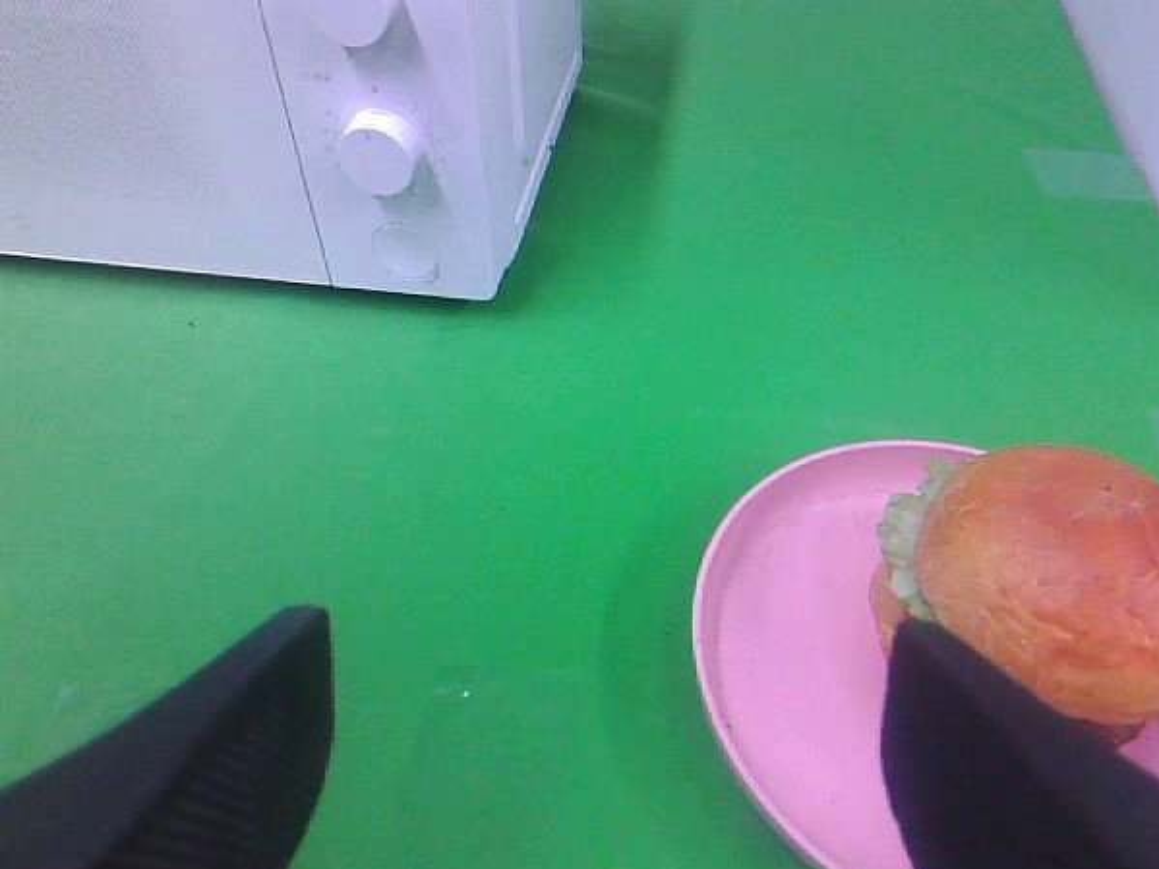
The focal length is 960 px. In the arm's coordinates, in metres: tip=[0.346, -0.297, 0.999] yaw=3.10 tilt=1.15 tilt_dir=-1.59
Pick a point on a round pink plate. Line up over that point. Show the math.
Round pink plate: pixel (794, 639)
Where the gripper would land: below the image
Error right in the image ≈ 0.065 m
Error up in the image ≈ 0.156 m
Image right, in the arm's axes = (cos(yaw), sin(yaw)) = (cos(3.10), sin(3.10)) = (-0.999, 0.042)
Image up, in the arm's axes = (-sin(yaw), cos(yaw)) = (-0.042, -0.999)
Move = error right × image right + error up × image up = 0.065 × (-0.999, 0.042) + 0.156 × (-0.042, -0.999) = (-0.071, -0.153) m
New position = tip + move = (0.346, -0.297) + (-0.071, -0.153) = (0.275, -0.450) m
Distance to move = √((-0.071)² + (-0.153)²) = 0.169 m
Lined up before the move (within 0.02 m)? 0.169 ≥ 0.02, so no
